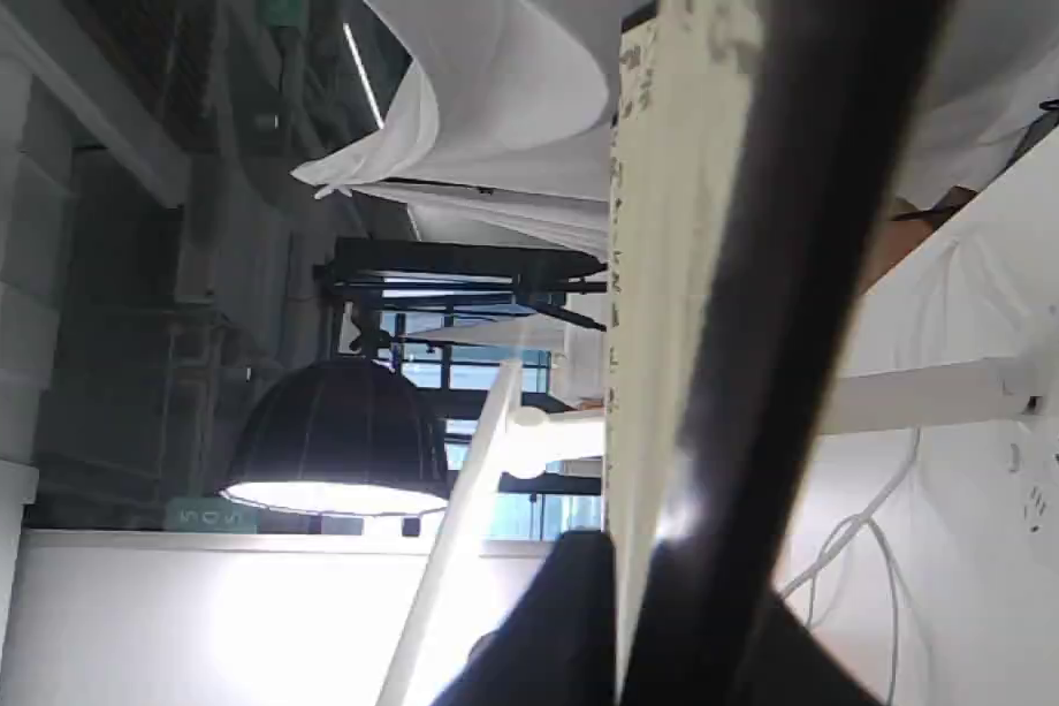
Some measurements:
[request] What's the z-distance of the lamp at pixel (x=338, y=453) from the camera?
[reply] approximately 134.5 in
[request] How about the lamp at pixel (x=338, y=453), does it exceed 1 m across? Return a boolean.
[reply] false
